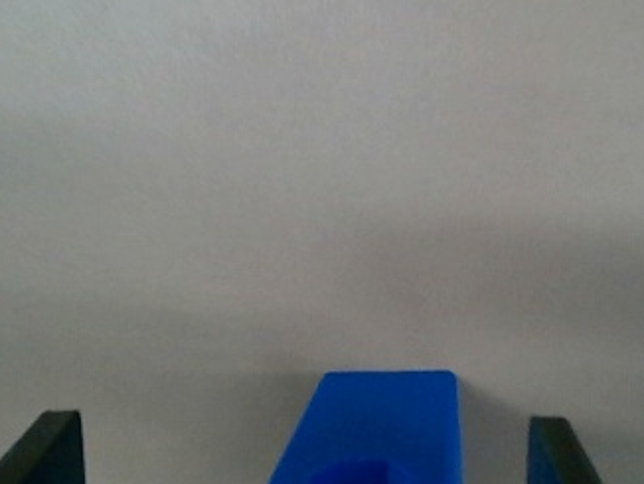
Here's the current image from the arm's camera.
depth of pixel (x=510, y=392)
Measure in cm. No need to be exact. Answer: Approx. 25 cm
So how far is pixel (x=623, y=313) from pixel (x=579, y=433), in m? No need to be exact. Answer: Approx. 0.04 m
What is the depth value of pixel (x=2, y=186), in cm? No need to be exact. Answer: Approx. 27 cm
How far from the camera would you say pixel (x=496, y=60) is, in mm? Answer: Approx. 231 mm
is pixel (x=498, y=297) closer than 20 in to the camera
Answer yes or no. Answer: Yes
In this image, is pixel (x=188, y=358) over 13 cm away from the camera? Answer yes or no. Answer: Yes
